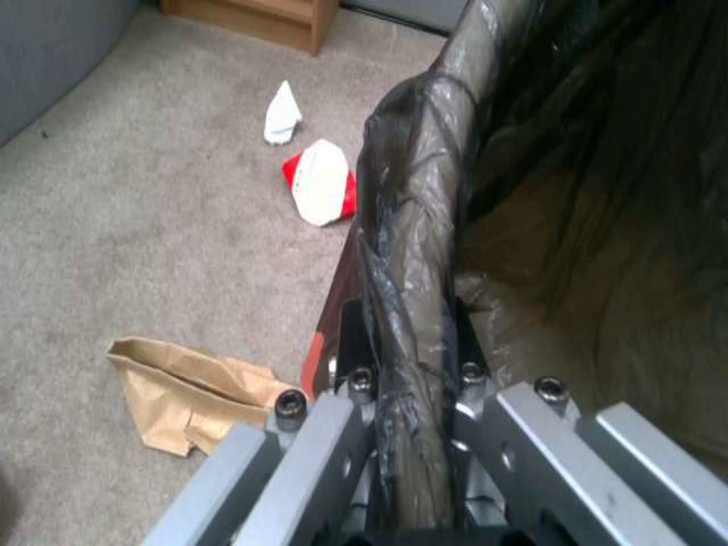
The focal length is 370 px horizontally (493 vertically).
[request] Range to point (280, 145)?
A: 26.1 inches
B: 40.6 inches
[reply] A: 26.1 inches
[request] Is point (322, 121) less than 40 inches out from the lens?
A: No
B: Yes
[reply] B: Yes
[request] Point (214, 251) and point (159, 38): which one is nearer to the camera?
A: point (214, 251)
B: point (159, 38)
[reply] A: point (214, 251)
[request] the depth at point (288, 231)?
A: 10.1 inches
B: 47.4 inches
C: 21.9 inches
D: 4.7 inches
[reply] C: 21.9 inches
